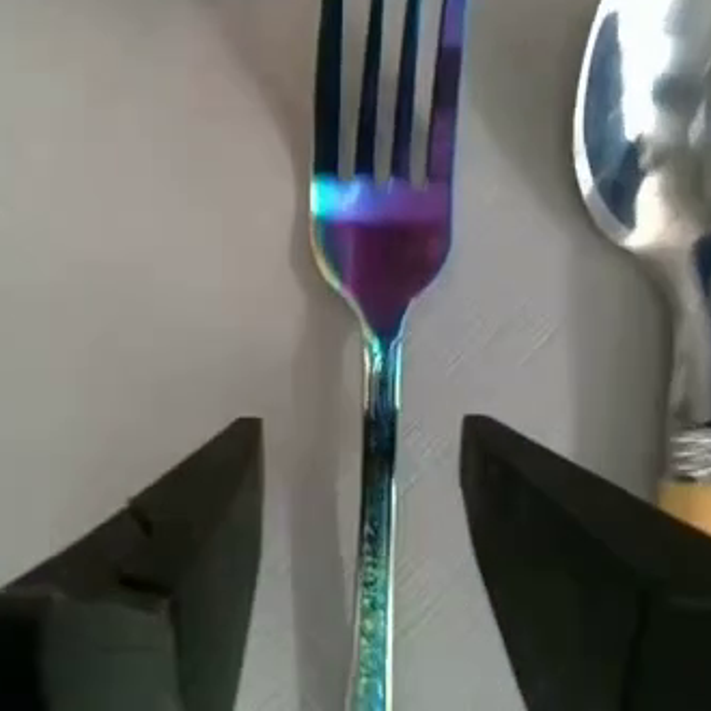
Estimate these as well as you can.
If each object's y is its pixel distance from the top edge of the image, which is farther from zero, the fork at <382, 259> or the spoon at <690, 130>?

the fork

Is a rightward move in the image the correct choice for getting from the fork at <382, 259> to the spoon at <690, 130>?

yes

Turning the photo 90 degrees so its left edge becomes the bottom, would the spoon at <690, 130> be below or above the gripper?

above

